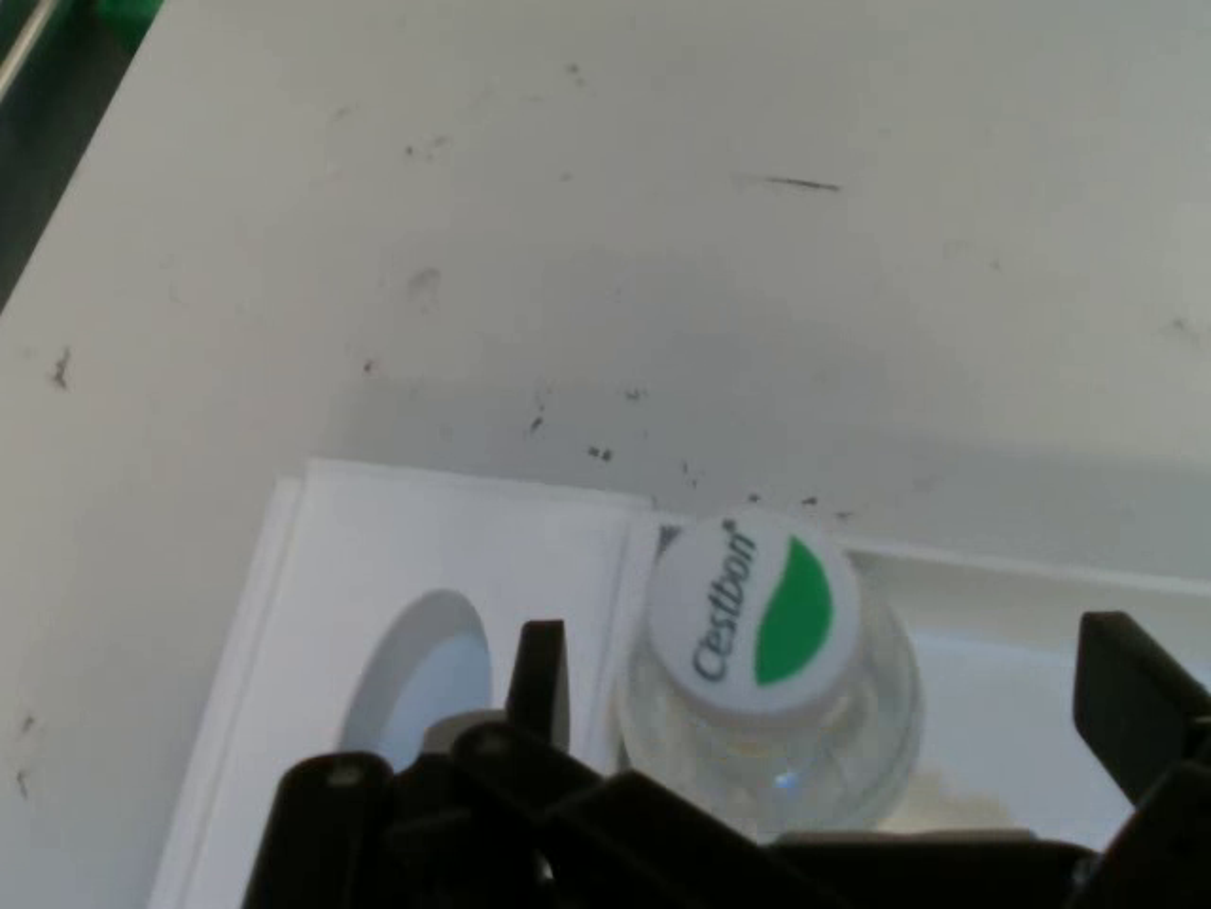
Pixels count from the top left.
Input: Tell me if the white cap would slide into a 3 inches opening without touching the sides. Write 1 for yes and 0 for no.
Output: 1
Input: What's the camera's distance to the white cap? Round it.
Output: 6 inches
